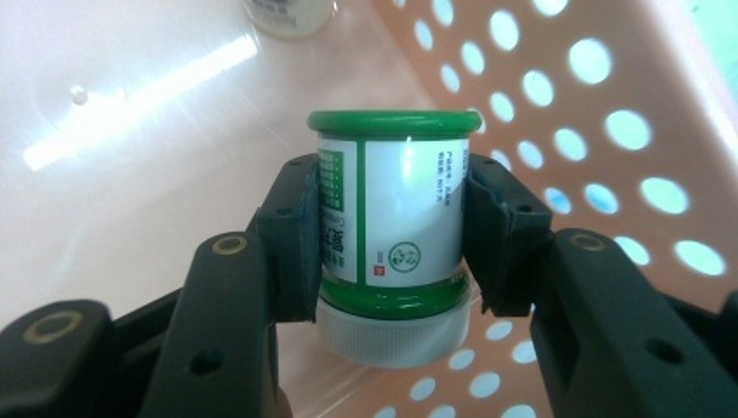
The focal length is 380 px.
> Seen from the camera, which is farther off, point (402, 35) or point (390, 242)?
Point (402, 35).
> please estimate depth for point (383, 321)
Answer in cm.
8.7 centimetres.
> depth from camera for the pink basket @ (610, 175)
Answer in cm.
8.3 centimetres.
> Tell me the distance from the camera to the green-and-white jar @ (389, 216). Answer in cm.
8.5 centimetres.
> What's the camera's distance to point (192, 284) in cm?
6.5 centimetres.
